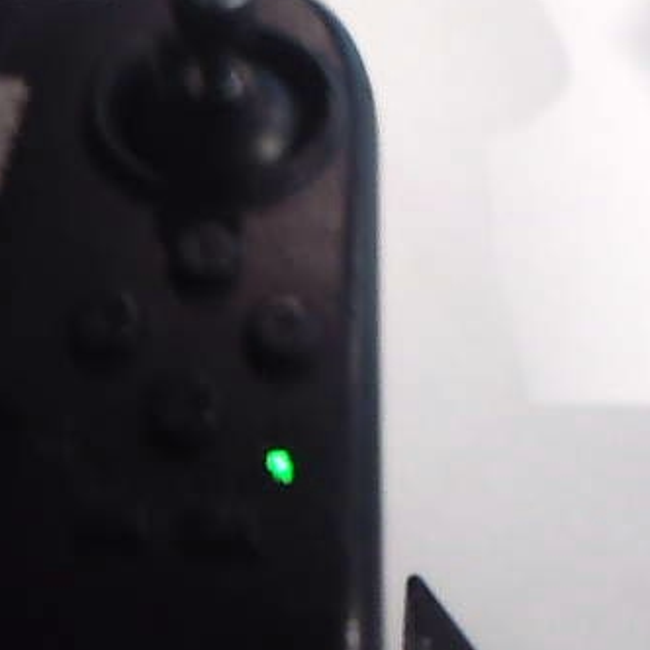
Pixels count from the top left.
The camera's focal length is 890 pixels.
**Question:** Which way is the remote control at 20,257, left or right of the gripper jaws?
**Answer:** Measured against the claw, the remote control at 20,257 lies left.

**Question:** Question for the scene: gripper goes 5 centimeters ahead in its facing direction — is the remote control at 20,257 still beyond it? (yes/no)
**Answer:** No

